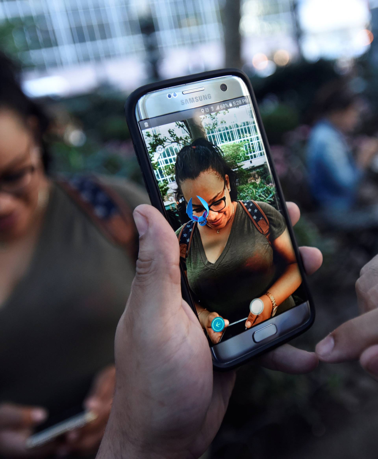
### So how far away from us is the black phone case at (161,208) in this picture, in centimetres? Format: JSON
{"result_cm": 24.1}

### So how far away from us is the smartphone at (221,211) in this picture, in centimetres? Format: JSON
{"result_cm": 24.9}

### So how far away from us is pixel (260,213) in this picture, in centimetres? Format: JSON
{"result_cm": 26.0}

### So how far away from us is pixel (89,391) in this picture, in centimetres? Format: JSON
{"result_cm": 33.2}

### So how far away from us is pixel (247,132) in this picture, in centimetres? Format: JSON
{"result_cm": 26.0}

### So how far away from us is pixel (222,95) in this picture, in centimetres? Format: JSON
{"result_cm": 25.7}

